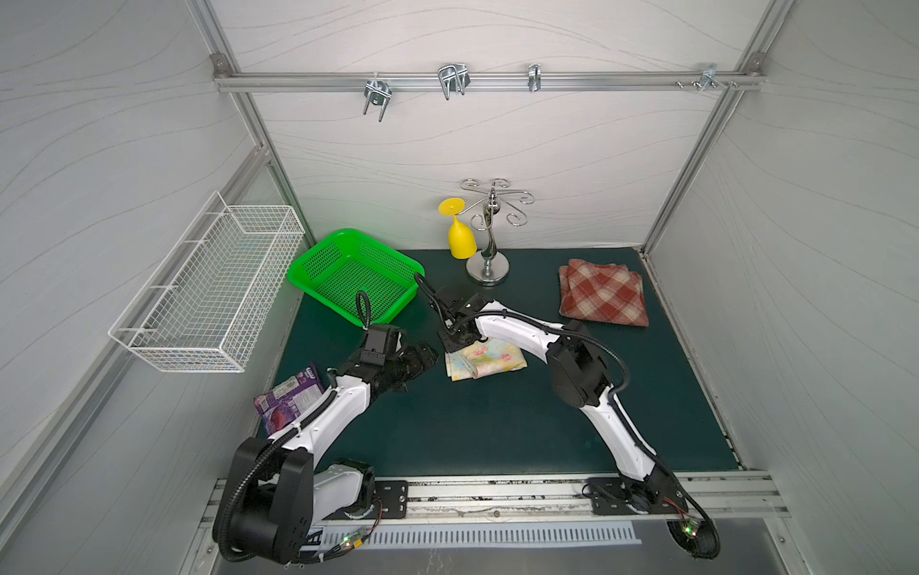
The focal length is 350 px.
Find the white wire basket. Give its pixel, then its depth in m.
(235, 262), 0.769 m
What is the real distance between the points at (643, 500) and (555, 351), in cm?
34.8
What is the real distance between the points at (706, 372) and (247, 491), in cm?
110.3
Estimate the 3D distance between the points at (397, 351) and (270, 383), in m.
0.475
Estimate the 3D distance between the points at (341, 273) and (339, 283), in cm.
4.7
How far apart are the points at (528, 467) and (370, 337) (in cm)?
46.5
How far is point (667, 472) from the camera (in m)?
0.670
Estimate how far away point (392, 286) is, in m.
1.135
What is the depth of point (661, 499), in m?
0.650
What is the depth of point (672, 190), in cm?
109.7
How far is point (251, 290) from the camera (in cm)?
62.6
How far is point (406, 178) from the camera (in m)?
1.045
